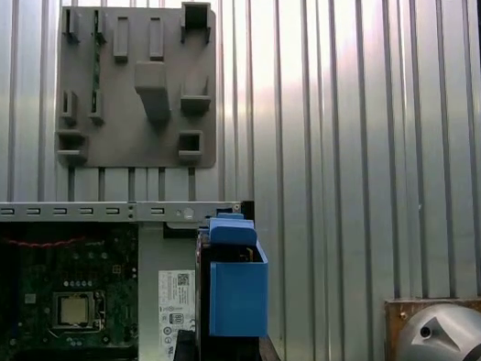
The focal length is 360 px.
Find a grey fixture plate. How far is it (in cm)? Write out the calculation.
Position in the image: (117, 50)
Edge pixels: (136, 8), (136, 166)
Size in the image = 166 - 8 = 158 px
True size: about 21.3 cm
Distance = focal length * true size / size in the image = 360 * 21.3 / 158 = 48.5 cm
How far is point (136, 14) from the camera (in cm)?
48.3
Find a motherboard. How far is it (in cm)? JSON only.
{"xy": [42, 309], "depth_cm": 44.7}
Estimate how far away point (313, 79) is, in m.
0.502
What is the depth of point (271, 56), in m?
0.501
